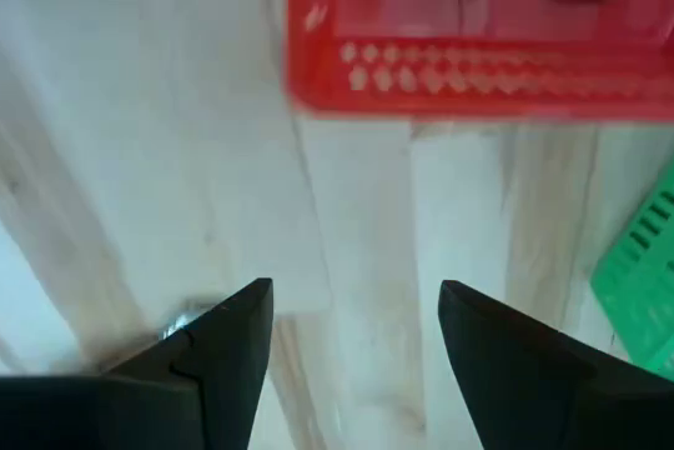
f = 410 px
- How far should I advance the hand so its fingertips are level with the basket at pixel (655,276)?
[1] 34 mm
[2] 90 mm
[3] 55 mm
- 3
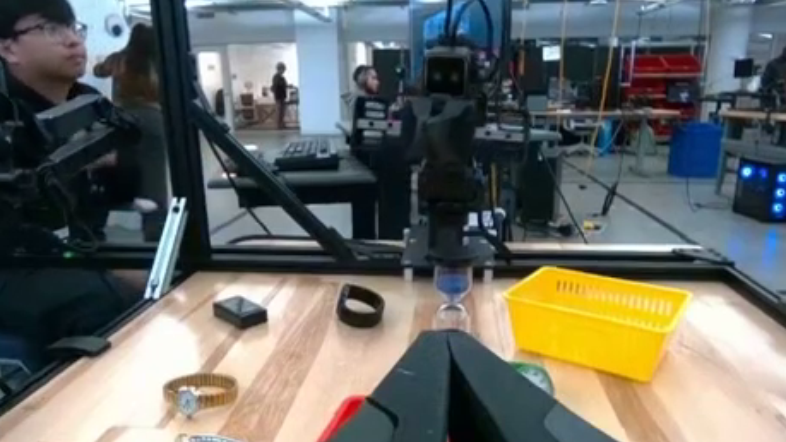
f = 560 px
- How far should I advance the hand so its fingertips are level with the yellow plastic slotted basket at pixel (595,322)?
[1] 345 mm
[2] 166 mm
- 1
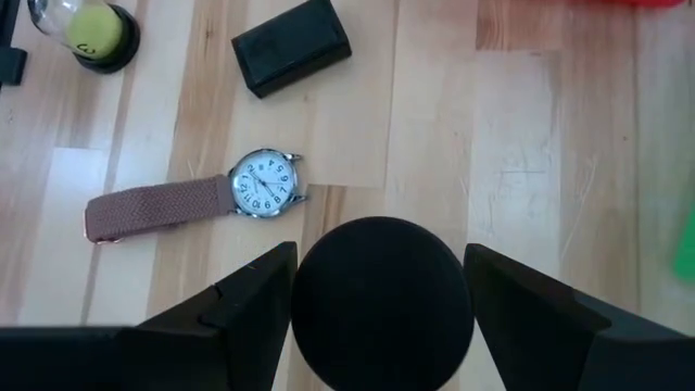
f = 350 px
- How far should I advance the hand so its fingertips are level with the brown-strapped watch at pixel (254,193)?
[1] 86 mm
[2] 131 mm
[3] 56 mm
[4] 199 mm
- 1
